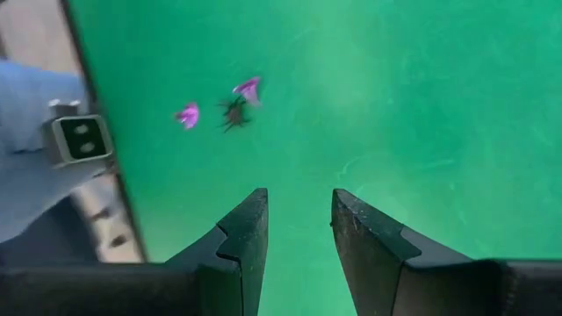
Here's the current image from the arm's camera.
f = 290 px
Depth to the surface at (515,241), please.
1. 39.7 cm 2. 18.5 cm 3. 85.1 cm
2
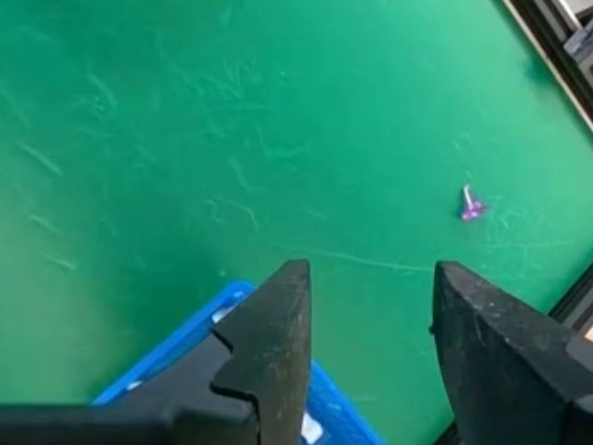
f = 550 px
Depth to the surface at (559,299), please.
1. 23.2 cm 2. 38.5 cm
2
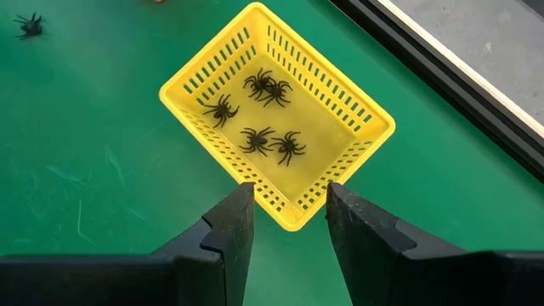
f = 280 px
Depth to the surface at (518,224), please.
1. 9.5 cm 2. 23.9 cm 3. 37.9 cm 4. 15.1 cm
2
